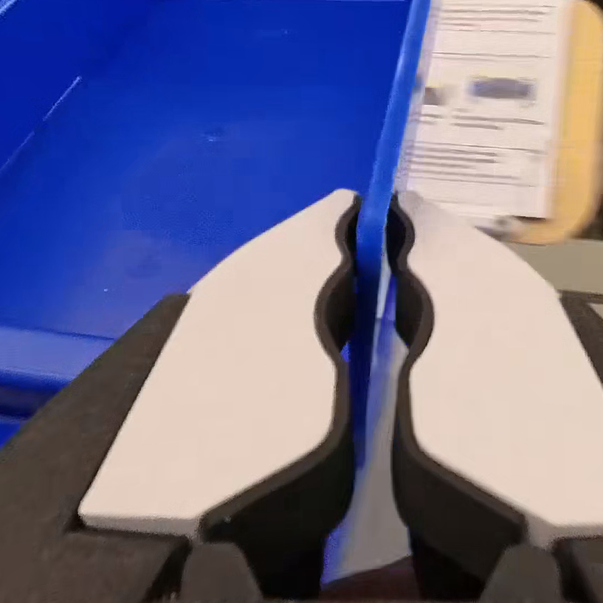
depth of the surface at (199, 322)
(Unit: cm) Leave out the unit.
9.3
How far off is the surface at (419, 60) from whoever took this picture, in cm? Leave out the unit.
13.8
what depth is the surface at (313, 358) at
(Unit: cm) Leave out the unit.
8.5
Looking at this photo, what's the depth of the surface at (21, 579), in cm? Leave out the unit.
6.5
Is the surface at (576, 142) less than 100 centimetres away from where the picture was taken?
Yes
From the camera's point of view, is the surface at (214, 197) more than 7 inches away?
Yes
